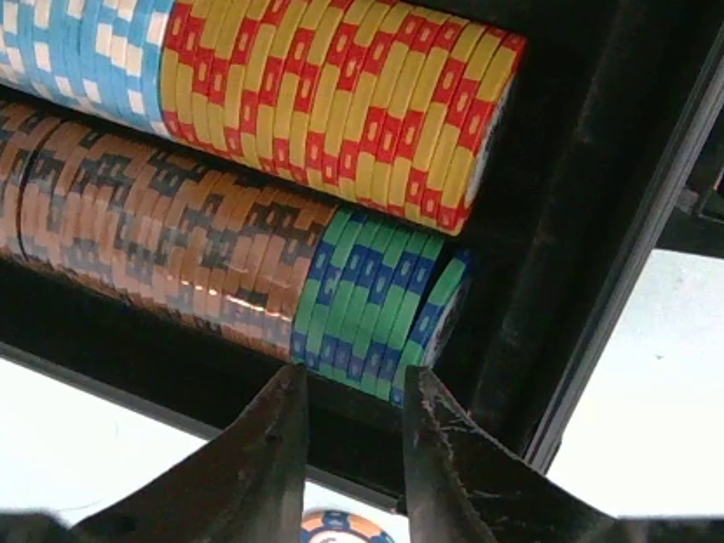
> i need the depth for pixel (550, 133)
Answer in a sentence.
Measured from the camera, pixel (550, 133) is 14.3 centimetres away.
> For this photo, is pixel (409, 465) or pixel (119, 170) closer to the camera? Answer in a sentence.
When pixel (409, 465) and pixel (119, 170) are compared by distance to the camera, the closer is pixel (409, 465).
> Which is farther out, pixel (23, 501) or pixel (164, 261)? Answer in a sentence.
Seen from the camera, of pixel (23, 501) and pixel (164, 261) the further one is pixel (23, 501).
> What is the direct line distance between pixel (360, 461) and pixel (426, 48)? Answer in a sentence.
Going straight from pixel (360, 461) to pixel (426, 48) covers 9.4 centimetres.
